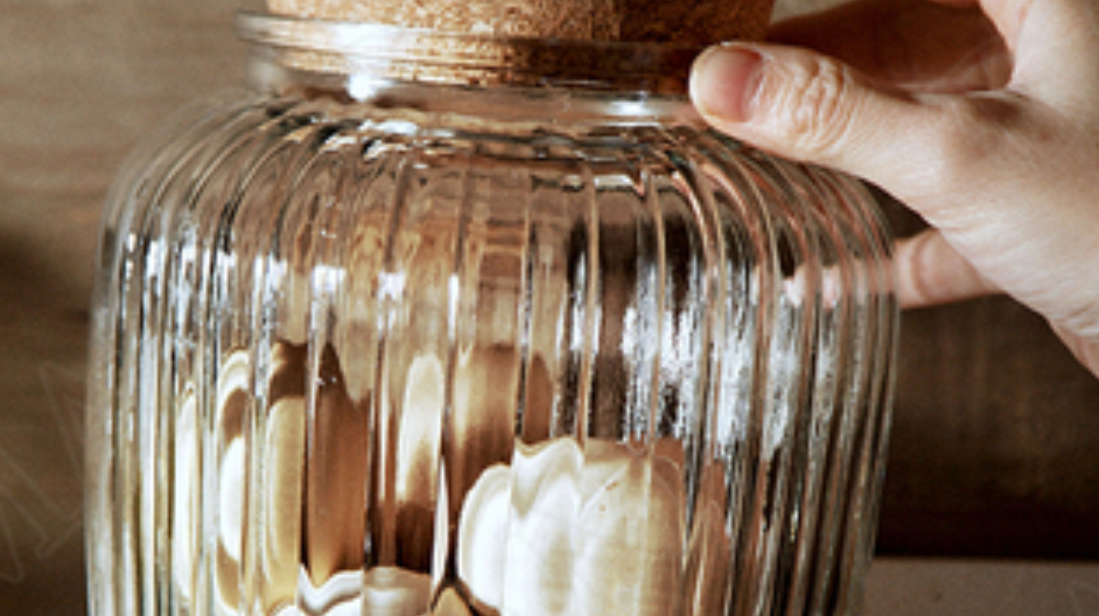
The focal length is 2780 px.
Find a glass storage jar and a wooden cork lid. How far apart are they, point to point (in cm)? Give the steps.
Glass storage jar: at (488, 512), depth ~ 52.9 cm
Wooden cork lid: at (502, 19), depth ~ 53.1 cm
Offset in the image plane ~ 9.4 cm
Depth offset = 53.1 - 52.9 = 0.2 cm
Total distance = sqrt(offset in the image plane**2 + depth offset**2) = sqrt(9.4**2 + 0.2**2) = 9.4 cm
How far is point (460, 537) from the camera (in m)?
0.530
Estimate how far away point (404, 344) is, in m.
0.532
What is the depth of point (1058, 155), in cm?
55.2
